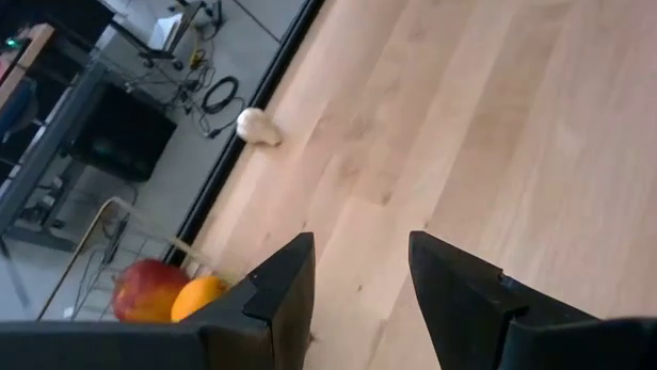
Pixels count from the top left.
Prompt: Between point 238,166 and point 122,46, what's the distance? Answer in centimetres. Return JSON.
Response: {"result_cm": 316.4}

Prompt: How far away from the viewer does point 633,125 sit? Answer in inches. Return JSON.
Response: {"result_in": 10.5}

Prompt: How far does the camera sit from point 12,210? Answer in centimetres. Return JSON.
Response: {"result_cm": 209.6}

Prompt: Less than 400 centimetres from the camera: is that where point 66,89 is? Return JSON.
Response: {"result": true}

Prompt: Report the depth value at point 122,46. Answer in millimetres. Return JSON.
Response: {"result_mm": 2943}

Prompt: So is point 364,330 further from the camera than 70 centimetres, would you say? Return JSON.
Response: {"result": false}

